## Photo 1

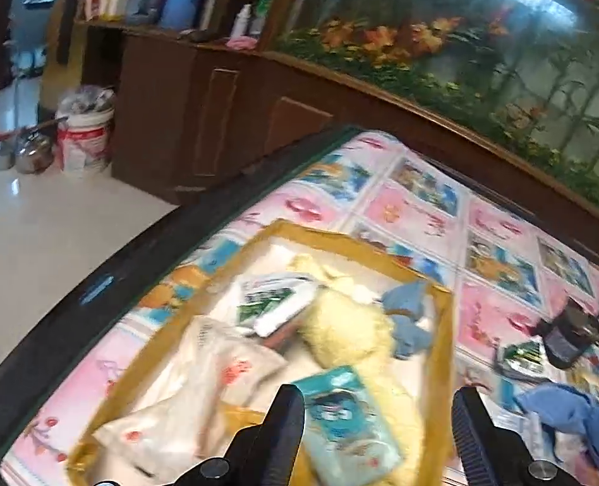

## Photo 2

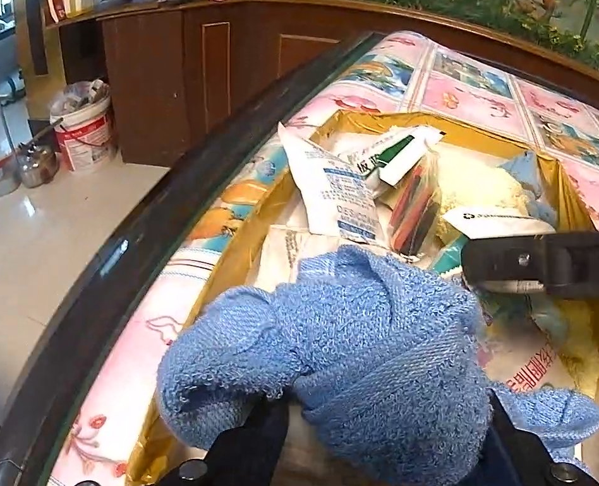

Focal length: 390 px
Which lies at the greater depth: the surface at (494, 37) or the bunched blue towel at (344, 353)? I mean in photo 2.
the surface at (494, 37)
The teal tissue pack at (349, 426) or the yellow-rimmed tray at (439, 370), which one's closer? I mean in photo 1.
the teal tissue pack
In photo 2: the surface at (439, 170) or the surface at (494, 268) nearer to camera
the surface at (494, 268)
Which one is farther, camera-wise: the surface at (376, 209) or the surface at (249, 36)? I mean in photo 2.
the surface at (249, 36)
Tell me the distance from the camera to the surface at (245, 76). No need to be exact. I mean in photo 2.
146 cm
